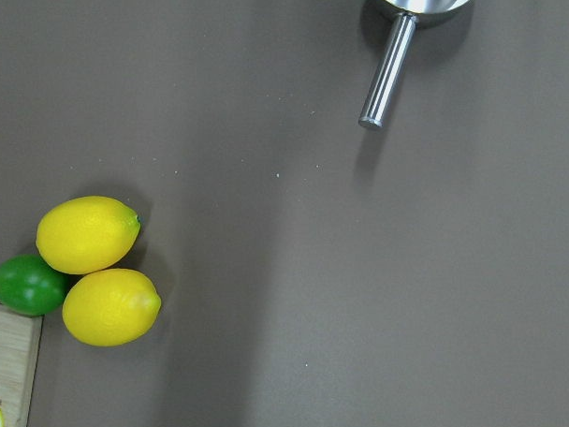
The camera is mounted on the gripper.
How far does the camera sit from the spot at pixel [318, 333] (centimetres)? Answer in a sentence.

The distance between the lens and the spot at pixel [318, 333] is 39.6 centimetres.

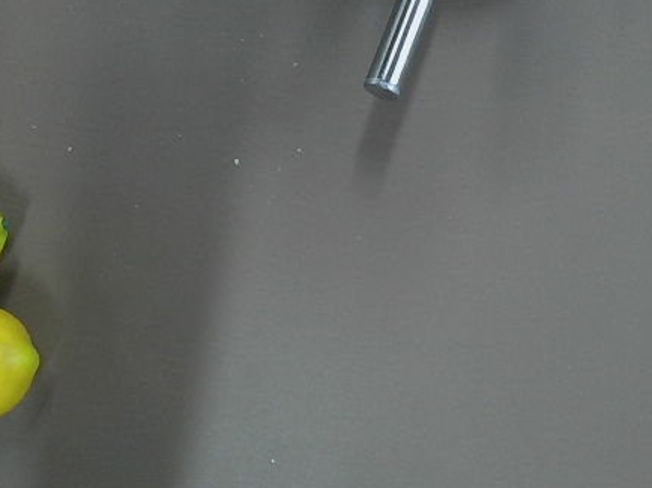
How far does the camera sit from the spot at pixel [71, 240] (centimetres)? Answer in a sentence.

The distance between the lens and the spot at pixel [71, 240] is 40.6 centimetres.

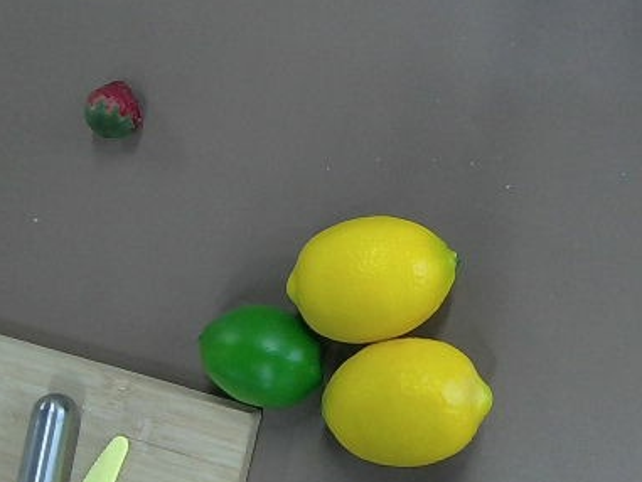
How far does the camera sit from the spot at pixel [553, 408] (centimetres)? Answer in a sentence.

The distance between the lens and the spot at pixel [553, 408] is 42.2 centimetres.

